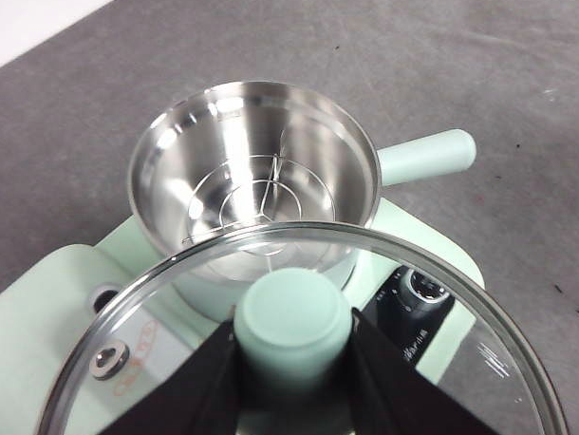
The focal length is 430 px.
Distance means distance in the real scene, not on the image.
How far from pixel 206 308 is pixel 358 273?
157 mm

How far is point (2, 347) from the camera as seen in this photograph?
0.266m

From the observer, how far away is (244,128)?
0.323 meters

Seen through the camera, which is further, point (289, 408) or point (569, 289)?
point (569, 289)

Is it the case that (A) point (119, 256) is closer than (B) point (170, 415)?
No

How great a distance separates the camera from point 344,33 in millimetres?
558

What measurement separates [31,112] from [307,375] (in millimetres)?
501

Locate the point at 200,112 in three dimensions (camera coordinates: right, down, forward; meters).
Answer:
(-0.061, -0.072, 0.299)

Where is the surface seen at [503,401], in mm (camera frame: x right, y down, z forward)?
(166, 143, 333)

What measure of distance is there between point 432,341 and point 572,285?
0.176 meters

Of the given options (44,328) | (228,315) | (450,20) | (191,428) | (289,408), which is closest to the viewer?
(191,428)

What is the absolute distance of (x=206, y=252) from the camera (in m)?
0.179

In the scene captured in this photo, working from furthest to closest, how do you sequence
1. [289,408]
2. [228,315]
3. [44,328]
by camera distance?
[44,328] > [228,315] > [289,408]

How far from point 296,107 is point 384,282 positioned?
0.143 metres

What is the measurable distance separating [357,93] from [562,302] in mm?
299

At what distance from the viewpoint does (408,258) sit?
0.181 meters

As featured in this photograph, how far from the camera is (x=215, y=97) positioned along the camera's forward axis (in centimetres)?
30.1

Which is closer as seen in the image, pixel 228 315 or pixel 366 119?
pixel 228 315

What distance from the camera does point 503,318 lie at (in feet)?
0.499

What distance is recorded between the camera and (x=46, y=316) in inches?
10.89

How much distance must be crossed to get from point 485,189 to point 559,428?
344 mm

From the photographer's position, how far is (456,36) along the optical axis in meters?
0.557

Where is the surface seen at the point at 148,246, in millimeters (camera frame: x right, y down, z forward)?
(-109, 22, 334)
